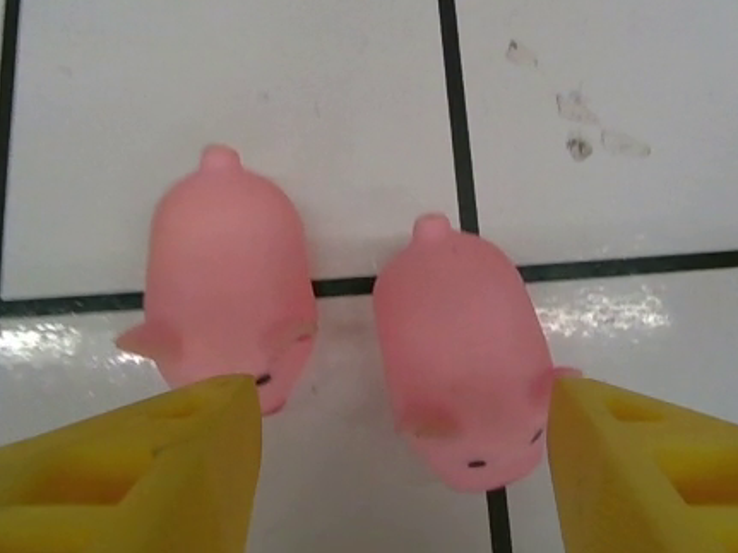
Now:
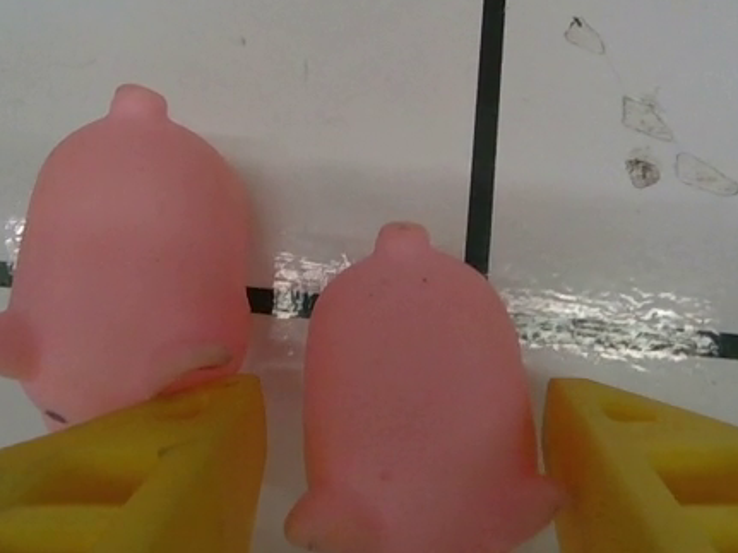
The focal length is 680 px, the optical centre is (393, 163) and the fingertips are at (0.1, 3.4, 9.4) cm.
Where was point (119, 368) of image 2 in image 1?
[241, 345]
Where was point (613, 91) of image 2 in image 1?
[548, 93]
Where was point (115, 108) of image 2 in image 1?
[204, 164]
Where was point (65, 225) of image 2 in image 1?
[183, 252]
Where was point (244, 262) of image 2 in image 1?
[307, 260]
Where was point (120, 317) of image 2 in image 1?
[236, 309]
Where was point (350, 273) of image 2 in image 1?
[399, 255]
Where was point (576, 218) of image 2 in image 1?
[537, 190]
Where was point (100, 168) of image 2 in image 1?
[202, 208]
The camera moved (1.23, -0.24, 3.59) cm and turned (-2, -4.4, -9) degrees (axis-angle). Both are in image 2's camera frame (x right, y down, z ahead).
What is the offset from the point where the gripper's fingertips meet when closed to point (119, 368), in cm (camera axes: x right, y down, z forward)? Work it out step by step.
Same point in image 1: (241, 345)
Lens distortion: small
With the camera's turn undone = (241, 345) rotated by (2, 4.4, 9) degrees = (272, 296)
Shift in x = 272 - 119 = 153 px
Pixels from centre = 272 - 393 = -121 px
Depth = (focal length · move right - pixels from centre · move ahead) / shift = (680 · 1.23 - (-121) · 3.59) / 153 = (836.4 - (-434.39)) / 153 = 1270.79 / 153 = 8.3 cm
Right of the camera = (x - centre x) · depth / focal length = (119 - 393) · 8.3 / 680 = -3.3 cm
Down from the camera = (y - centre y) · depth / focal length = (368 - 163) · 8.3 / 680 = 2.5 cm
From the fingertips = (right, down, depth) - fingertips = (-3.3, 2.5, 8.3) - (0.1, 3.4, 9.4) = (-3.4, -0.9, -1.1) cm
Is that point where the fingertips would close? maybe
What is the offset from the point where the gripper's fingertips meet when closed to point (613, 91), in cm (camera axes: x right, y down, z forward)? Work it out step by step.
Same point in image 1: (548, 93)
Lens distortion: small
With the camera's turn undone = (548, 93) rotated by (2, 4.4, 9) degrees = (616, 97)
Shift in y = 97 - 91 = 6 px, too small to triangulate
Depth ≈ 11.6 cm
Right of the camera = (x - centre x) · depth / focal length = (613 - 393) · 11.6 / 680 = 3.8 cm
Down from the camera = (y - centre y) · depth / focal length = (91 - 163) · 11.6 / 680 = -1.2 cm
From the fingertips = (right, down, depth) - fingertips = (3.8, -1.2, 11.6) - (0.1, 3.4, 9.4) = (3.7, -4.6, 2.2) cm
Is that point where the fingertips would close? no
